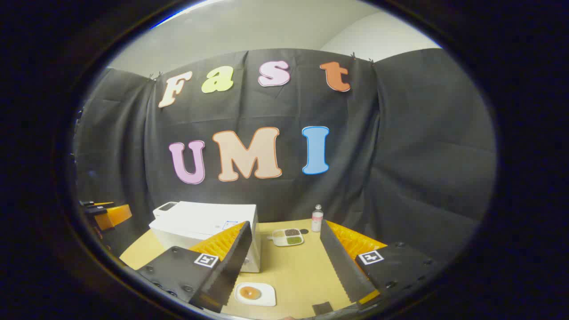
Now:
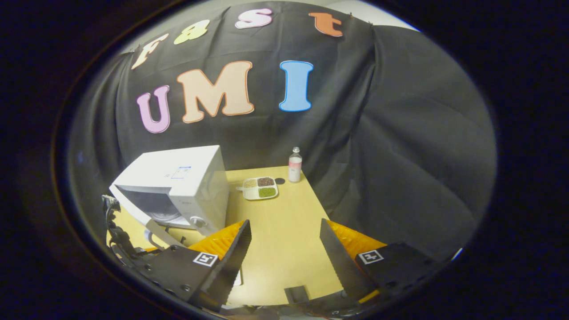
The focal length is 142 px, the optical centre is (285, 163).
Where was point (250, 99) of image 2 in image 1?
[279, 164]
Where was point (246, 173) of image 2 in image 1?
[274, 225]
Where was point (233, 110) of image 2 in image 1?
[264, 173]
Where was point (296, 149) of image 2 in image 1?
[318, 206]
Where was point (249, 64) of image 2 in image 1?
[276, 130]
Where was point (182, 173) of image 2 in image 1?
[230, 226]
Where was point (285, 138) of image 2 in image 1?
[308, 196]
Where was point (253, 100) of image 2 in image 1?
[280, 165]
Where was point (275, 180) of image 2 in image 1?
[300, 231]
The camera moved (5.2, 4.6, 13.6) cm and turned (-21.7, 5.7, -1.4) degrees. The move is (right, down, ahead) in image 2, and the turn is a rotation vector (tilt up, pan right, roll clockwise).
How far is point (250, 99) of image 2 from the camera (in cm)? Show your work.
In image 1: (279, 164)
Lens distortion: too large to triangulate
Depth ≈ 56.2 cm
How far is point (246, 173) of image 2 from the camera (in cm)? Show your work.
In image 1: (274, 225)
Lens distortion: too large to triangulate
Depth ≈ 76.0 cm
